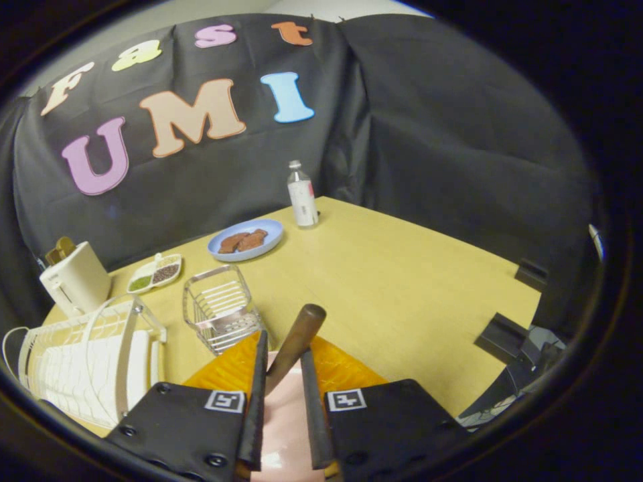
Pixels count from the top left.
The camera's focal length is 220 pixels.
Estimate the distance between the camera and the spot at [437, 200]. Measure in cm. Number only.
84.3
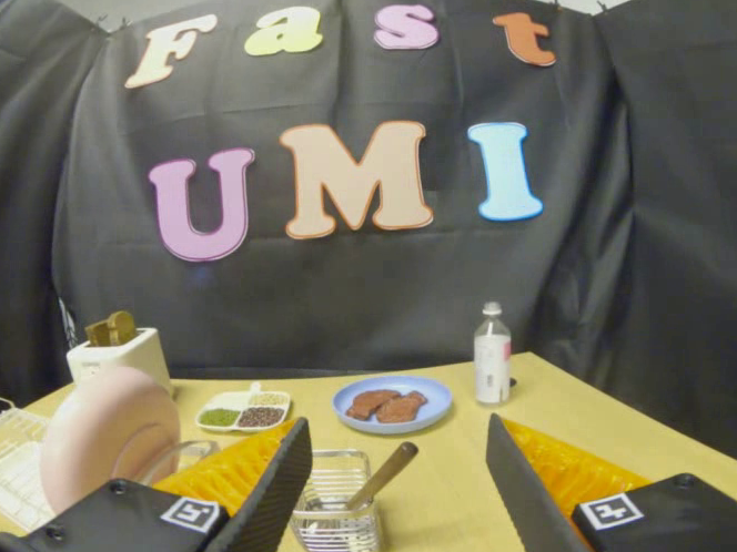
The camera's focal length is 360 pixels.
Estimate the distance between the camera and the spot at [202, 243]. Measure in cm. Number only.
83.0
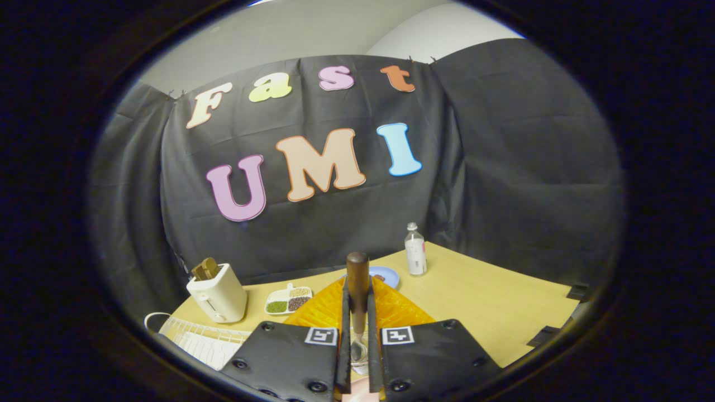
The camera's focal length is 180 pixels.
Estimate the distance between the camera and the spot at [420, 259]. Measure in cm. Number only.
53.8
